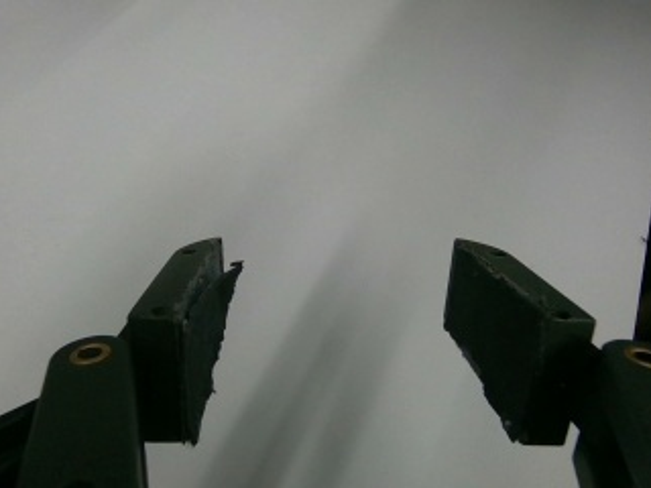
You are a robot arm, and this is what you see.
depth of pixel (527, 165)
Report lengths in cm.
About 21.5 cm.
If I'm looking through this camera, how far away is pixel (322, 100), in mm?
That's 218 mm.
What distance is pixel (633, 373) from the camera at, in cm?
I'd estimate 6.5 cm.
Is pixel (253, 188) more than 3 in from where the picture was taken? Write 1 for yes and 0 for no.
1
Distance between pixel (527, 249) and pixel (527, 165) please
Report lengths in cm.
4.6 cm
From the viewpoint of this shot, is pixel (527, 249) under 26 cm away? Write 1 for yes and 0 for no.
1
